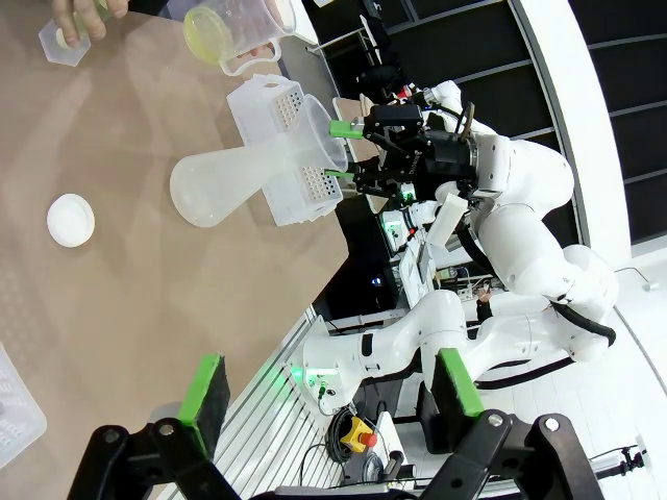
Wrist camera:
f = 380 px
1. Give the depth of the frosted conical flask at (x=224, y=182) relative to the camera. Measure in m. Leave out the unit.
0.449
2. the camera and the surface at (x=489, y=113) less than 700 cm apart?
yes
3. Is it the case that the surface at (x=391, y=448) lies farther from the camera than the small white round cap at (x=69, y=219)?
yes
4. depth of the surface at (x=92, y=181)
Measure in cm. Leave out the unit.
35.1
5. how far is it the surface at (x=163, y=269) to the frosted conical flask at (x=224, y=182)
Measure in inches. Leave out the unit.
5.1
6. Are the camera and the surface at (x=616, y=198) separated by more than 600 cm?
no
